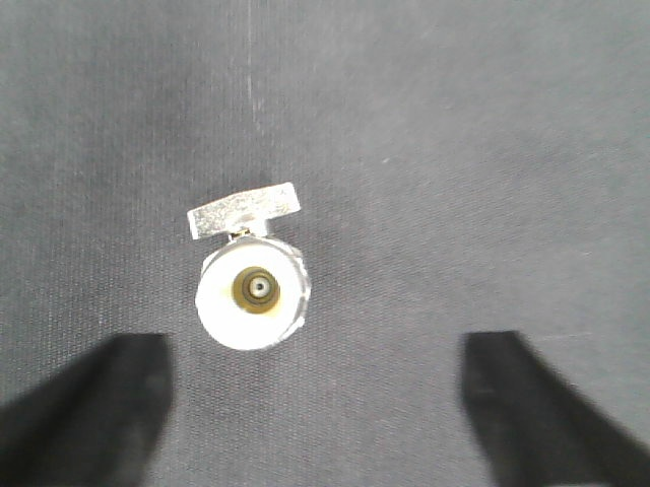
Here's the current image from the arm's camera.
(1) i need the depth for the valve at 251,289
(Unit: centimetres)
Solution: I'd say 18 centimetres.
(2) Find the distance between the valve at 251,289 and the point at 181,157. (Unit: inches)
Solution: Around 4 inches, point to point.
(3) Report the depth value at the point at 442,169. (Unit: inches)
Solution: It's roughly 10 inches from the lens.
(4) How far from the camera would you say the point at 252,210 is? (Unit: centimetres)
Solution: Its depth is about 21 centimetres.
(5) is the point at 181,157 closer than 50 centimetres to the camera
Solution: Yep.
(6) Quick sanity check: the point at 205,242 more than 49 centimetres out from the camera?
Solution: Nope.
